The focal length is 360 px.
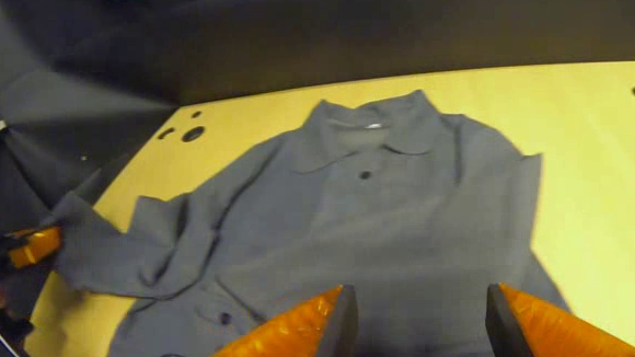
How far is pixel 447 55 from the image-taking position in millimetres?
547

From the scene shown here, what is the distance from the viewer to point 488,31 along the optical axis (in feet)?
1.568

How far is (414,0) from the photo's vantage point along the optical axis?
0.457 m

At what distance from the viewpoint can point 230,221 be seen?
450mm

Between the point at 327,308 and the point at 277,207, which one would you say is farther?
the point at 277,207

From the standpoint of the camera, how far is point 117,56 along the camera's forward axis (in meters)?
0.640

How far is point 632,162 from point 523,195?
6.95 inches

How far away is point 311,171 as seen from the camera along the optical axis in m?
0.474

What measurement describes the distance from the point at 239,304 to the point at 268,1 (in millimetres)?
490

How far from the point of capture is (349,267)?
12.99 inches

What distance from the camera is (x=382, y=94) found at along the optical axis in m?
0.592

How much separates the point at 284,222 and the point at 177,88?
0.516 m

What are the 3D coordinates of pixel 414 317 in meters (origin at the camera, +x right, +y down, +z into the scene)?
(0.073, 0.134, 0.265)

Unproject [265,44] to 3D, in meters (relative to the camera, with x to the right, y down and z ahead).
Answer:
(-0.106, -0.269, 0.591)

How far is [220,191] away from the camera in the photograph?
0.496 metres

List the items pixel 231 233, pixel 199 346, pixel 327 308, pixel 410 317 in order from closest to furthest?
pixel 327 308 → pixel 410 317 → pixel 199 346 → pixel 231 233

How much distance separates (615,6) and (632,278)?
19.79 inches

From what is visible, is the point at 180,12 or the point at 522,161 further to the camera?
the point at 180,12

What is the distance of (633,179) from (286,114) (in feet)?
1.849

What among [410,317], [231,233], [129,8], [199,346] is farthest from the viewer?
[129,8]

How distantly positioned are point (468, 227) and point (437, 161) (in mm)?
129

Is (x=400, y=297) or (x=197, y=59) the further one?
(x=197, y=59)

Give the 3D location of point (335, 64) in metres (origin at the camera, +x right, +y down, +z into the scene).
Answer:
(0.027, -0.238, 0.617)
